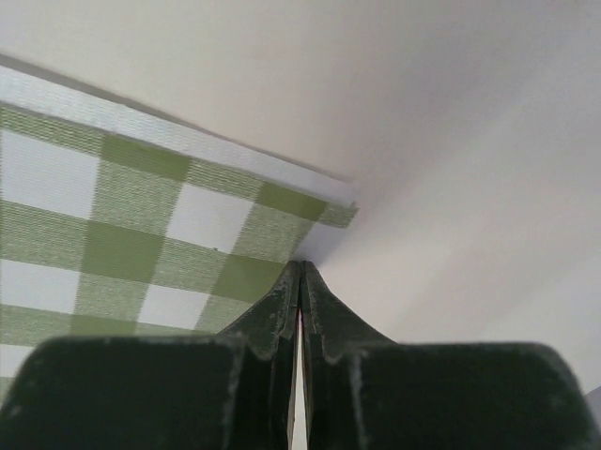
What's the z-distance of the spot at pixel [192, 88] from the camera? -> around 9.9 centimetres
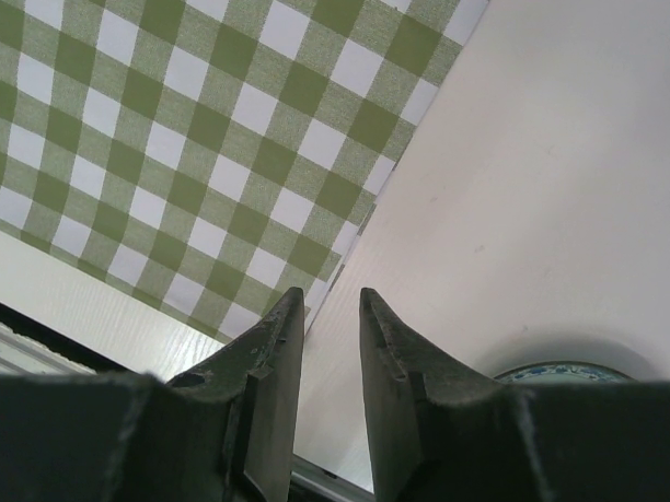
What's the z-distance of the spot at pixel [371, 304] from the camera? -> around 12.4 centimetres
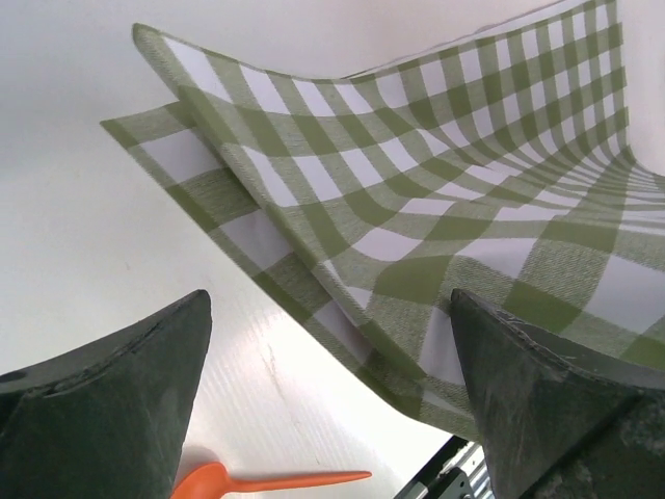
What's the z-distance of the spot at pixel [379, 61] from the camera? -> around 30.1 centimetres
